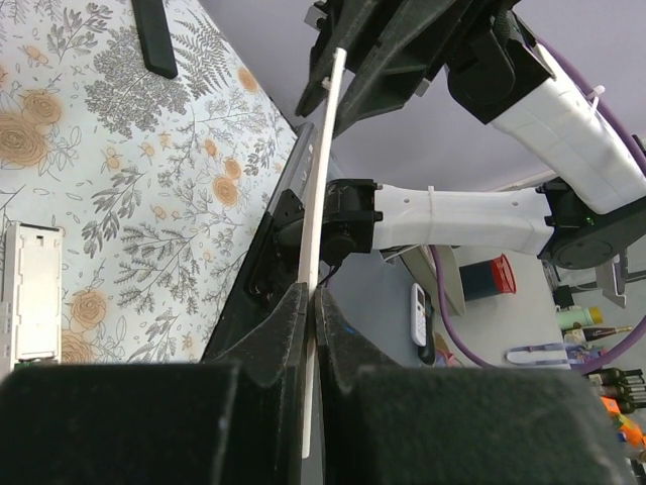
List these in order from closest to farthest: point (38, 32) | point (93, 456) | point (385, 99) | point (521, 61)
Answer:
point (93, 456)
point (385, 99)
point (521, 61)
point (38, 32)

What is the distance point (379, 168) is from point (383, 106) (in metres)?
0.572

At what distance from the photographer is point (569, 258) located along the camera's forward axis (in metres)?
0.434

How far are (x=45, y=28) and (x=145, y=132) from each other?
0.381 ft

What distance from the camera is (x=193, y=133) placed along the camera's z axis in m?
0.467

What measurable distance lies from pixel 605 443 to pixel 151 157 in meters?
0.433

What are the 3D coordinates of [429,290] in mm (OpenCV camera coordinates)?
(281, 109, 971)

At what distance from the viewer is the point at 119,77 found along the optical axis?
400 millimetres

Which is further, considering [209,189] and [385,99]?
[209,189]

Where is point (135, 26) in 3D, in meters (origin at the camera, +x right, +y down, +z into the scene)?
(-0.202, -0.247, 0.440)

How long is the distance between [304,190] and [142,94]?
291 mm

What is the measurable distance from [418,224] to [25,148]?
374 millimetres

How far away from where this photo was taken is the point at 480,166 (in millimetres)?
721

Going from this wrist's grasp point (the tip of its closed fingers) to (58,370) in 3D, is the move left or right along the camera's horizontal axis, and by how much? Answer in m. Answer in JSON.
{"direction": "left", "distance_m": 0.021}

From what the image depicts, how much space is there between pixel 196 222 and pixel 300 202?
213mm

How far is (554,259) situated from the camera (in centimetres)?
43.6

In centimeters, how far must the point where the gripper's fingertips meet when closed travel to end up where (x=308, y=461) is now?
6.6

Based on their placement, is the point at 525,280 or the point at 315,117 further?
the point at 525,280

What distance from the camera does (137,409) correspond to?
3.2cm

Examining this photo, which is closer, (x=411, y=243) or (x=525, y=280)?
(x=411, y=243)

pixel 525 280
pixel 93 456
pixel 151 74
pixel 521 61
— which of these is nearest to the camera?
pixel 93 456

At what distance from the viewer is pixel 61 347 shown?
0.286 metres

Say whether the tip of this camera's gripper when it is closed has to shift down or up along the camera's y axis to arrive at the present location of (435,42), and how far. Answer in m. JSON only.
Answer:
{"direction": "up", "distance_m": 0.120}

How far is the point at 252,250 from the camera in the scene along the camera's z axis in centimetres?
49.3

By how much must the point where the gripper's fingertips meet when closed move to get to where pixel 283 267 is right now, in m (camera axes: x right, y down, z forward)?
(-0.041, 0.010, 0.372)

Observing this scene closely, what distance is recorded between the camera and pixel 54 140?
0.326 meters

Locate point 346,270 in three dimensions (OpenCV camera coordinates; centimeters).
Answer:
(5.4, 4.1, 68.3)
